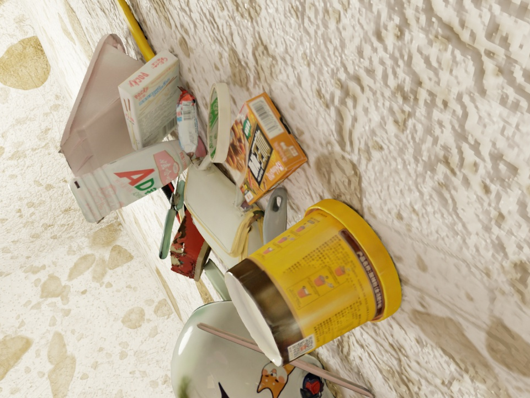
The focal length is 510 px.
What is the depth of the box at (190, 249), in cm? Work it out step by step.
Edge pixels: (192, 218), (171, 269)
Real span parallel to the image plane ≈ 10.1 cm
Span in the image = √((192 - 171)² + (269 - 218)²) = 55 px
Distance from the camera = focal length × real span / span in the image = 510 × 10.1 / 55 = 93.7 cm
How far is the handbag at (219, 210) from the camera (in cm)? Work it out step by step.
Edge pixels: (191, 165), (252, 252)
Real span parallel to the image plane ≈ 14.5 cm
Span in the image = √((252 - 191)² + (252 - 165)²) = 106 px
Distance from the camera = focal length × real span / span in the image = 510 × 14.5 / 106 = 69.8 cm
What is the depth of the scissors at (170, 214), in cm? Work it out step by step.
Edge pixels: (183, 180), (161, 259)
Real span parallel to the image plane ≈ 15.1 cm
Span in the image = √((183 - 161)² + (259 - 180)²) = 82 px
Distance from the camera = focal length × real span / span in the image = 510 × 15.1 / 82 = 93.9 cm
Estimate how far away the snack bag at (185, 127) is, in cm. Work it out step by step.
Edge pixels: (184, 88), (189, 157)
Real span parallel to the image plane ≈ 9.2 cm
Span in the image = √((189 - 184)² + (157 - 88)²) = 69 px
Distance from the camera = focal length × real span / span in the image = 510 × 9.2 / 69 = 68.0 cm
